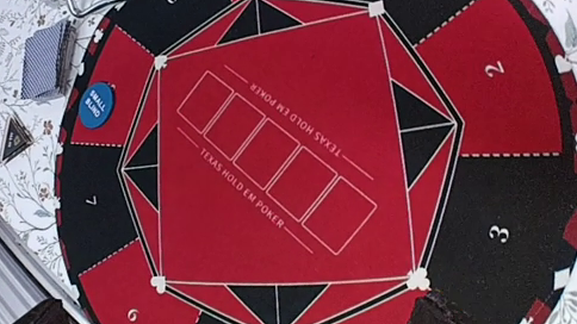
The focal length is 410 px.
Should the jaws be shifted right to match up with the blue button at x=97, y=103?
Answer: nope
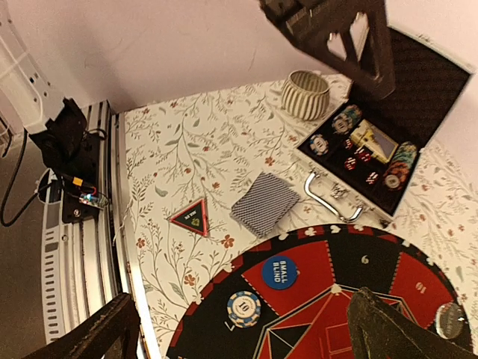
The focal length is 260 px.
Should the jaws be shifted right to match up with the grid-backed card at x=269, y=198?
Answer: yep
